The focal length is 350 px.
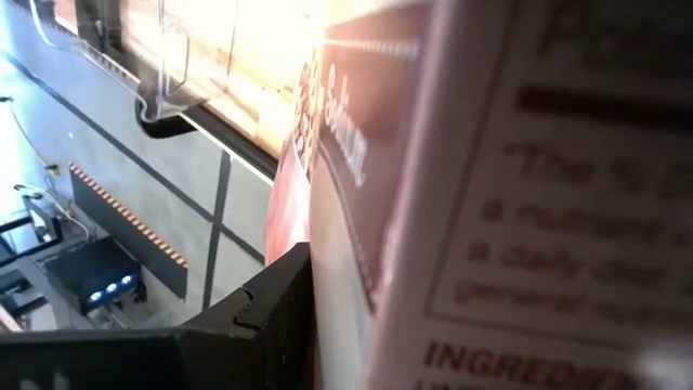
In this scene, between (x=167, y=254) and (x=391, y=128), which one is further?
(x=167, y=254)

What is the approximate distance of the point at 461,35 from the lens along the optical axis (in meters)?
0.047

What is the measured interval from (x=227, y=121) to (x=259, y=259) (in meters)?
1.863

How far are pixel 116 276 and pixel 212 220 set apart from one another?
1.599 meters

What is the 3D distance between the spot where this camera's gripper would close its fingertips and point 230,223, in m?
2.309

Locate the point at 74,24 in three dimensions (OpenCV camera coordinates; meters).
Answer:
(-0.477, -0.303, 0.601)

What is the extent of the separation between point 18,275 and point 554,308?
4.813 m

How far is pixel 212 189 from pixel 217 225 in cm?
27.3

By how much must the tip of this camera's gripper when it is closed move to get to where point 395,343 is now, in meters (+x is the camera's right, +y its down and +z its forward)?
(-0.003, 0.004, -0.054)

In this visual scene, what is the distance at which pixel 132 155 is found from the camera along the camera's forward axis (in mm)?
2635

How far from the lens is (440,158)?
0.051 meters

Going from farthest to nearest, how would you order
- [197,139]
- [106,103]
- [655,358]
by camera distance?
[106,103] > [197,139] > [655,358]

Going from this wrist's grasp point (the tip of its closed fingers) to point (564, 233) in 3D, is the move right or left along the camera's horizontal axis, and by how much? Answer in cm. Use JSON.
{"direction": "right", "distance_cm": 1.9}

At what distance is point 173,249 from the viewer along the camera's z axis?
2.857 meters

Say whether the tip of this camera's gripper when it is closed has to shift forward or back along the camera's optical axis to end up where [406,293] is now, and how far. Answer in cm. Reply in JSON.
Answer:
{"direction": "back", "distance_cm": 5.5}

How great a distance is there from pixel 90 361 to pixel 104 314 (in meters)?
4.312

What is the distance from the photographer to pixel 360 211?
0.071 m

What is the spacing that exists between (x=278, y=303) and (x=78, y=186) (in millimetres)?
4182

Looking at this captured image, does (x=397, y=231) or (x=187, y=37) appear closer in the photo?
(x=397, y=231)

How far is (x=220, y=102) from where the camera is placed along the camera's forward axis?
50.2 cm

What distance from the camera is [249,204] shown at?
6.843ft

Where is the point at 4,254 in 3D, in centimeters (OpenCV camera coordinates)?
(-365.7, 57.9, 368.8)

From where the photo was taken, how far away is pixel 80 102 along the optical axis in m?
2.778

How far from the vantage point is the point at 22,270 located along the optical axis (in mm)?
3376

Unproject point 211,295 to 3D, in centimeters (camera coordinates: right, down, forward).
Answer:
(-111.4, 77.3, 282.1)

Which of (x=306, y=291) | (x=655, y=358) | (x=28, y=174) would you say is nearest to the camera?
(x=655, y=358)

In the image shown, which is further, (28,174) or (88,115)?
(28,174)
